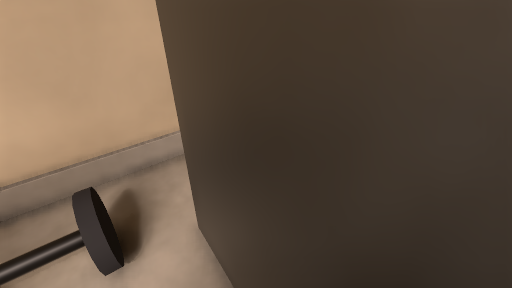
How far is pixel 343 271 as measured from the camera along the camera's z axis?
0.17 metres

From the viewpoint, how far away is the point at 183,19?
244mm

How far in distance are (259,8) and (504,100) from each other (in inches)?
4.96

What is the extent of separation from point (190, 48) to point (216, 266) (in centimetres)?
46.7

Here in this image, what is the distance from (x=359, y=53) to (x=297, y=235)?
0.508ft

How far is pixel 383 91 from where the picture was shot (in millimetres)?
101

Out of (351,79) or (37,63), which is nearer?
(351,79)

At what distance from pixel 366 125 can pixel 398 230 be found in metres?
0.06

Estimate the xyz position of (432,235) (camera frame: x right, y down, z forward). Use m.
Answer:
(0.078, 0.041, 0.105)

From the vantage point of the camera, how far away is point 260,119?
189mm

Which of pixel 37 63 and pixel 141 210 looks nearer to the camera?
pixel 37 63

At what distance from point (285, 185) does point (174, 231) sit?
49.6 cm

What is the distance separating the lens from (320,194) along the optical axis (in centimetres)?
15.9

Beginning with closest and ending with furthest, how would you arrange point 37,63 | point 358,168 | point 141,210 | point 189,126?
point 358,168 < point 189,126 < point 37,63 < point 141,210

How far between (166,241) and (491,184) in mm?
613

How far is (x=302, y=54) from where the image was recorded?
131mm

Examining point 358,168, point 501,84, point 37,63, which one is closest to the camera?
point 501,84

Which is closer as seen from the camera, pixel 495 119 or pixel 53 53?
pixel 495 119

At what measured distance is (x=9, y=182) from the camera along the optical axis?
22.42 inches

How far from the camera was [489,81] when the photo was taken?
0.241 feet

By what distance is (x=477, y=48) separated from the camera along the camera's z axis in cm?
7.3

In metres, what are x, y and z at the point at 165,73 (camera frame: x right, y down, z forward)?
(-0.248, -0.193, 0.652)

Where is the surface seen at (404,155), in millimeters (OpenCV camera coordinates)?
(65, 5, 103)
